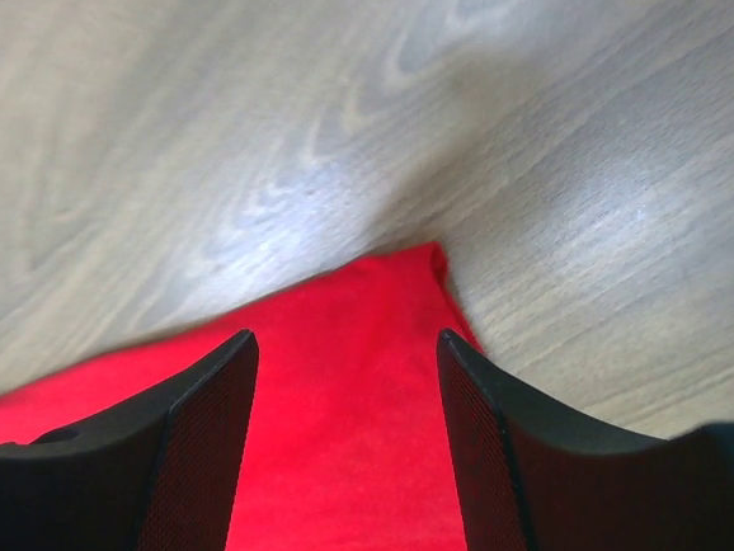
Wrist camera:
**Question:** Compute the depth of point 28,436 in camera coordinates. Report lengths in cm. Answer in JSON.
**Answer:** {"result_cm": 28.7}

**Question:** Tell me by how much point 326,401 is farther from the camera than point 191,504. Report lengths in cm. Answer in JSON.
**Answer:** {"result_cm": 14.0}

**Question:** How far away does point 260,47 sit from the point where this was shot? Report lengths in cm. Answer in JSON.
**Answer:** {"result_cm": 18.6}

**Question:** Please compute the straight-line distance between point 521,518 and point 28,436. Report lengths in cm. Answer in JSON.
**Answer:** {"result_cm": 31.5}

**Question:** Depth of point 521,518 from the viewer? Report lengths in cm. Answer in JSON.
**Answer:** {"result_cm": 6.9}

**Question:** Point 299,432 and point 638,208: which one is nearer to the camera? Answer in JSON.
**Answer:** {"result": "point 638,208"}

